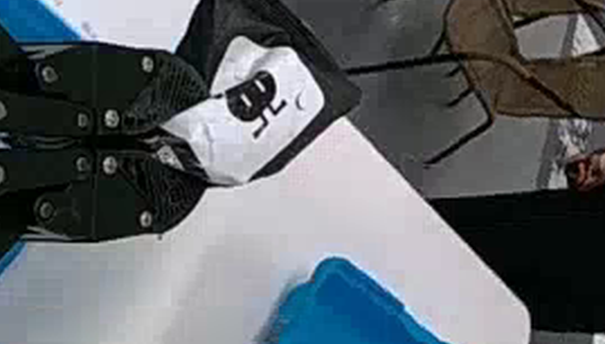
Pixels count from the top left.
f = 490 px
The distance between the lens and the surface at (576, 286) is 1.08 m.
From the lens, the surface at (592, 28) is about 3.43 m away.
A straight line from the surface at (592, 28) to the surface at (498, 46) would be 2.51 m long.
Between the surface at (457, 194) and the surface at (244, 205), the one lying at greater depth is the surface at (457, 194).
Measured from the camera, the surface at (581, 100) is 1.46 m away.
The distance between the lens and the surface at (315, 34) is 1.66 m.
The surface at (498, 46) appears at a camera distance of 1.58 m.
